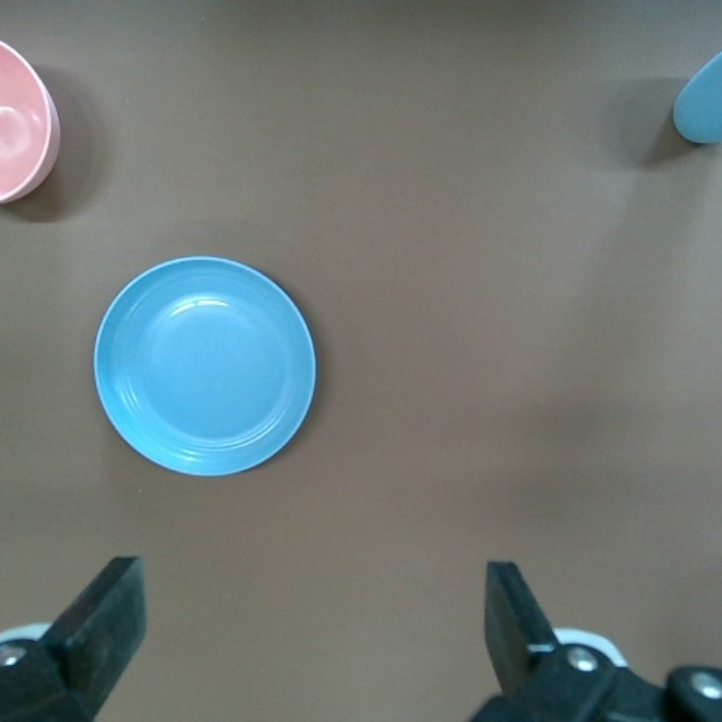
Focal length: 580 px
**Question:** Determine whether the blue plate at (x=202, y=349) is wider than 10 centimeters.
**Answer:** yes

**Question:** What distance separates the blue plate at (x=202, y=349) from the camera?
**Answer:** Its depth is about 53.5 centimeters.

